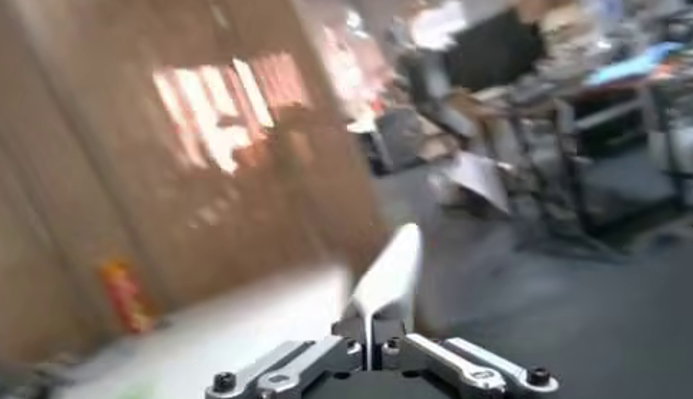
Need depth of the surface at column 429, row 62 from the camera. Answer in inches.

119.2 inches

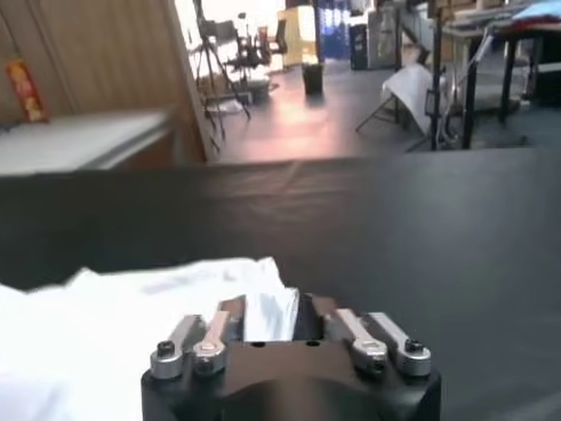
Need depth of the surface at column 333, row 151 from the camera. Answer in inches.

117.2 inches

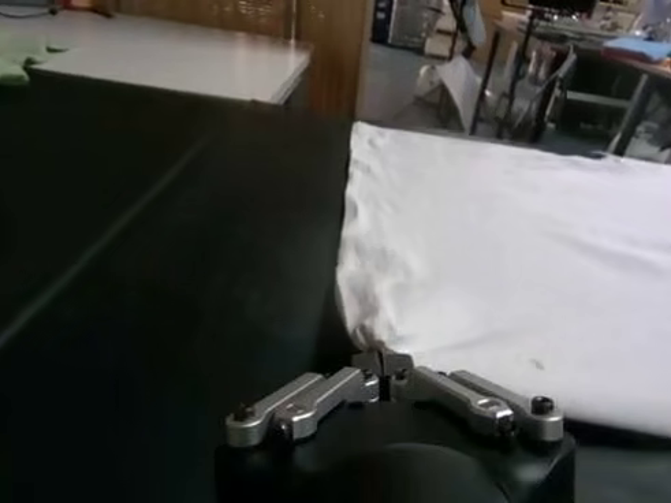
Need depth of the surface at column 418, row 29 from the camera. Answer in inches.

224.6 inches

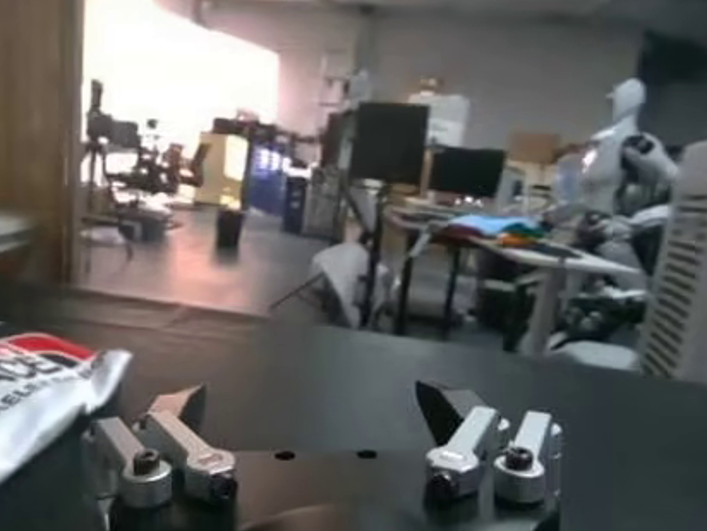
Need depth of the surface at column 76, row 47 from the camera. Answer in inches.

53.6 inches

